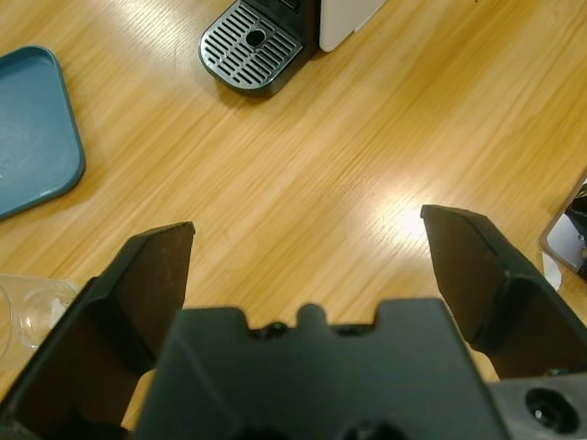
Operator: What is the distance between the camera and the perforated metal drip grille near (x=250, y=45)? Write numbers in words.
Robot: twelve inches
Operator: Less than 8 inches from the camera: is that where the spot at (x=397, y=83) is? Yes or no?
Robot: no
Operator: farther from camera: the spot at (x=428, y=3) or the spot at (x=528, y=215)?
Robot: the spot at (x=428, y=3)
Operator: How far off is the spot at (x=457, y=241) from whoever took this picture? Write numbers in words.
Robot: four inches
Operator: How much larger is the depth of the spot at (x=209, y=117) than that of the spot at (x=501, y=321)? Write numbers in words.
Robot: nine inches
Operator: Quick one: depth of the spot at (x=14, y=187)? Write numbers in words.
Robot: twelve inches
